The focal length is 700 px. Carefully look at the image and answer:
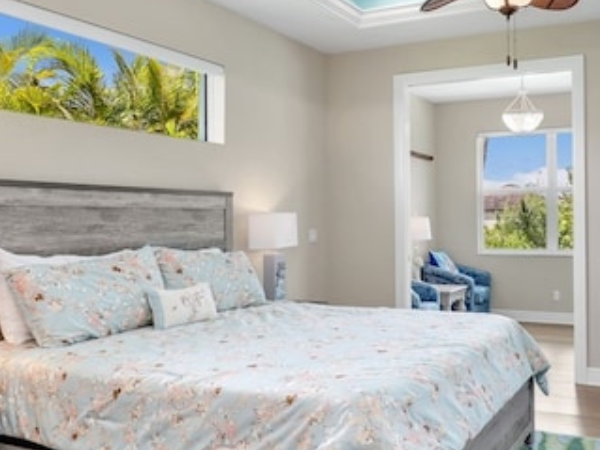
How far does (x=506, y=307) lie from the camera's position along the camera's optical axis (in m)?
8.32

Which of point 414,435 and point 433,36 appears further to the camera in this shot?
point 433,36

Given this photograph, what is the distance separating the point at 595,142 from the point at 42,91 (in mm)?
3770

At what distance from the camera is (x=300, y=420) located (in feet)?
7.16

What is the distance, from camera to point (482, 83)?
7466 mm

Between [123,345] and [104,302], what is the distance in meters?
0.34

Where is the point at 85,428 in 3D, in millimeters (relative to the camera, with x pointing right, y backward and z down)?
(-779, -2643, 741)

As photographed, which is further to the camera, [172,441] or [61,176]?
[61,176]

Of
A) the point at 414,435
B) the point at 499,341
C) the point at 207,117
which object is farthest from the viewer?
the point at 207,117

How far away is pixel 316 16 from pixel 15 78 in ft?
7.06

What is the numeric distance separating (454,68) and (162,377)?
12.8 feet

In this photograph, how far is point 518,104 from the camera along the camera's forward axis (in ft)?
26.1

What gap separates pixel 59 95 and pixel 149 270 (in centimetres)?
109

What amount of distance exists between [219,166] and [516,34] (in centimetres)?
253

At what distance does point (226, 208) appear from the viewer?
185 inches

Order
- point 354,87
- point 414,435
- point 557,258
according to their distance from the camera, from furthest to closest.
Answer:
point 557,258
point 354,87
point 414,435

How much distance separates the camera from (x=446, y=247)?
8.75m

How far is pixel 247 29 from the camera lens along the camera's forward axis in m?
5.01

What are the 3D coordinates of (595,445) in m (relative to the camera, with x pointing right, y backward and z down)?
(1.59, -3.68, 1.18)

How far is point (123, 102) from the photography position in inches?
165

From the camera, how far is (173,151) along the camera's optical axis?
14.4 ft

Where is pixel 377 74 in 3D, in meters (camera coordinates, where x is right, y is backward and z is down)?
(0.66, -5.86, -1.28)

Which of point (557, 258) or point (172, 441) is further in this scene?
point (557, 258)
